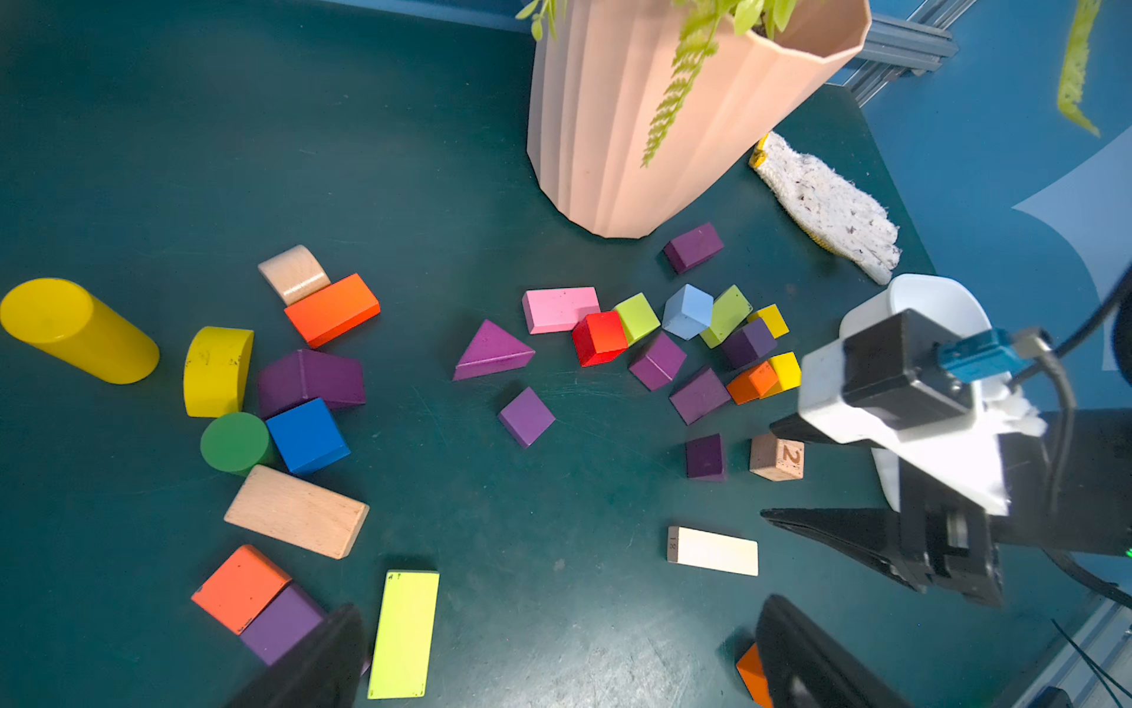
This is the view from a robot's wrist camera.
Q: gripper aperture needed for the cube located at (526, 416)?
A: about 0.030 m
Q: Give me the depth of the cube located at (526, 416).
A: about 0.278 m
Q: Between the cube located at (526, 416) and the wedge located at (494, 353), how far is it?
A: about 0.047 m
